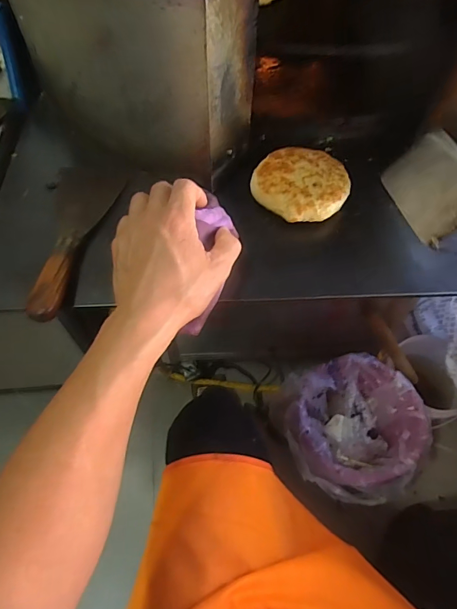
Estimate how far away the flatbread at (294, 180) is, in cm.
42.4
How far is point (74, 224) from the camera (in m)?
0.418
